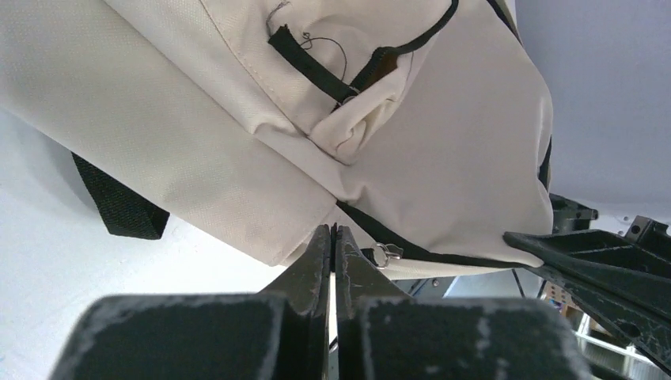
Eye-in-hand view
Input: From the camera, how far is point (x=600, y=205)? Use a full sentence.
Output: From the lens, point (x=600, y=205) is about 0.719 meters away.
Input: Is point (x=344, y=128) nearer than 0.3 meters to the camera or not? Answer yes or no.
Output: Yes
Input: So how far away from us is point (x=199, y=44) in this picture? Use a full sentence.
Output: The distance from the camera to point (x=199, y=44) is 0.158 meters.
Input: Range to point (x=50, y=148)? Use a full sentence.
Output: The camera is separated from point (x=50, y=148) by 0.177 meters.
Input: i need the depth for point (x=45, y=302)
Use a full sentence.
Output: The range from the camera to point (x=45, y=302) is 0.185 meters.
